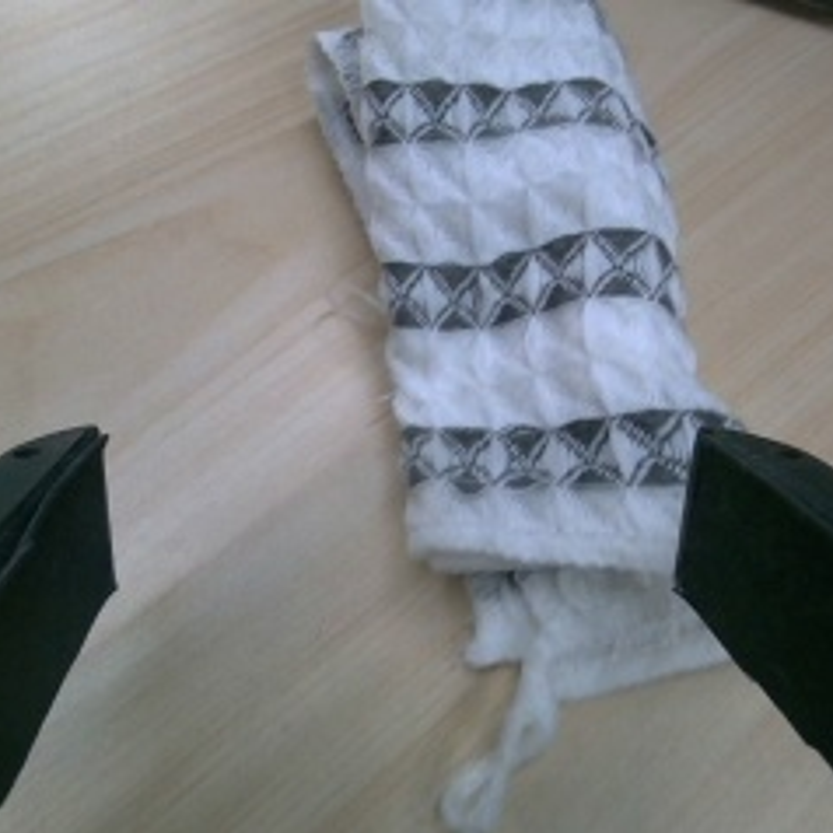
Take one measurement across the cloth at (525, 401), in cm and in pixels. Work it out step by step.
Real size: about 5.4 cm
Edge pixels: (399, 424), (695, 371)
Apparent size = sqrt((695 - 399)^2 + (424 - 371)^2) = 301 px
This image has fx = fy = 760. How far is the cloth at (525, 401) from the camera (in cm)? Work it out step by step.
Distance = focal length * real size / apparent size = 760 * 5.4 / 301 = 13.6 cm
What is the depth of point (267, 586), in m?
0.140
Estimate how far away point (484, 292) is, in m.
0.139
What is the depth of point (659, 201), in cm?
14.8
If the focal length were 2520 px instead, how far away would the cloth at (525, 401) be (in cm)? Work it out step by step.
Distance = focal length * real size / apparent size = 2520 * 5.4 / 301 = 45.2 cm
